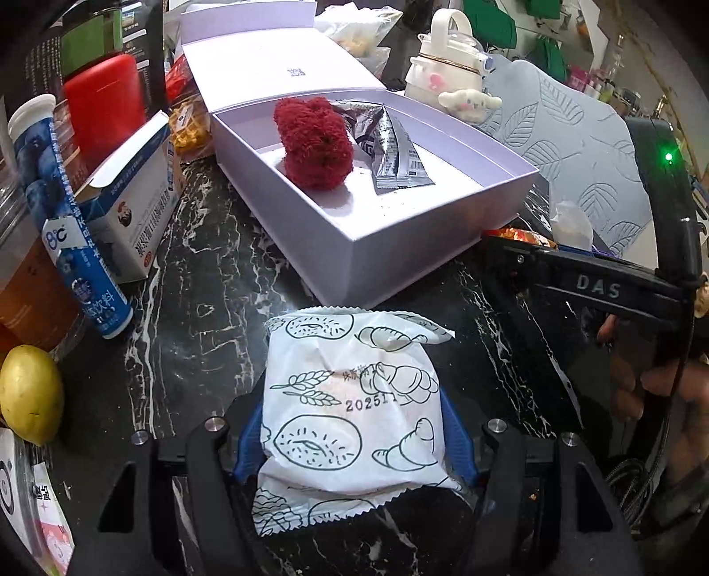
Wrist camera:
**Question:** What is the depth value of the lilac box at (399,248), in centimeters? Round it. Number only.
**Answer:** 12

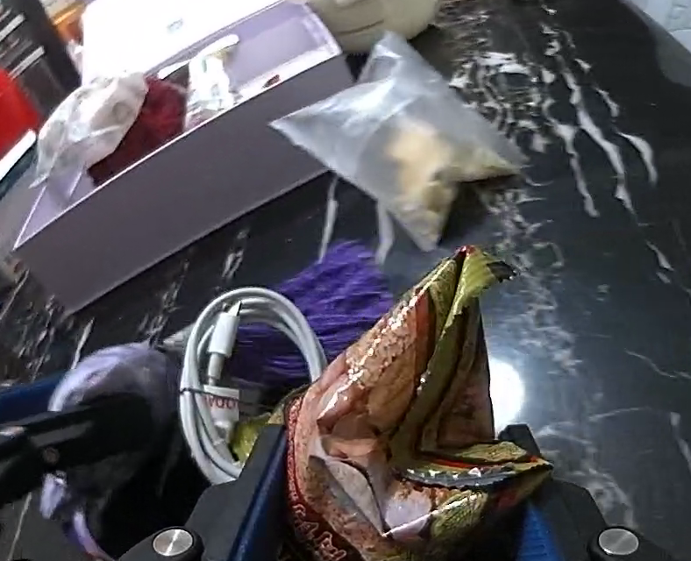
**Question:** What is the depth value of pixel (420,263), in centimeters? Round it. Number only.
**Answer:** 21

